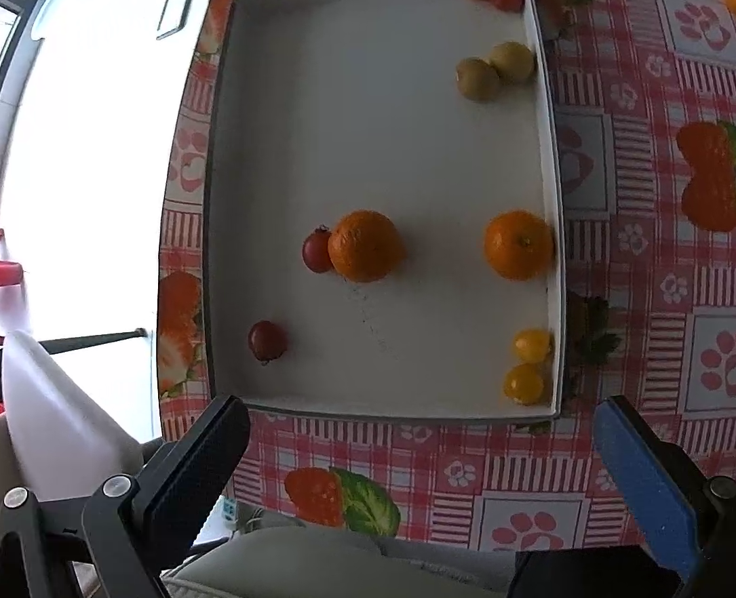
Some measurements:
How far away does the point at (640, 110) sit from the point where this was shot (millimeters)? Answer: 208 mm
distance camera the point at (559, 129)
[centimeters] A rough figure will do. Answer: 23 cm
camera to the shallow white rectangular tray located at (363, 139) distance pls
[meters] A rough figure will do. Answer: 0.26 m
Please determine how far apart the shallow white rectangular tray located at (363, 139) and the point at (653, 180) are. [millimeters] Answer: 190 mm
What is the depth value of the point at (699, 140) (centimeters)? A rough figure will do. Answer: 20 cm
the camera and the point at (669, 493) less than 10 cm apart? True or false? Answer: true
